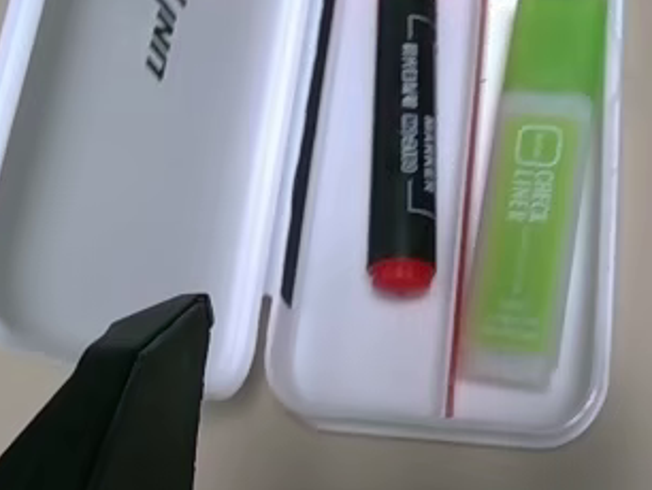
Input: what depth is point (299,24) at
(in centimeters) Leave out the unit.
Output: 25
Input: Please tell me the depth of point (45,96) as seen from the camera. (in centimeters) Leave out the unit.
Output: 17
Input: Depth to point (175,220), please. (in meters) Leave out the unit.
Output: 0.21
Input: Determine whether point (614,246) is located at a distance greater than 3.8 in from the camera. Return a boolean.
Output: true
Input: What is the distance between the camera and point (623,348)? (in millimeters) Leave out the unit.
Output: 204
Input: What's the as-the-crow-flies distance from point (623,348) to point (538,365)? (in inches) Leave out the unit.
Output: 1
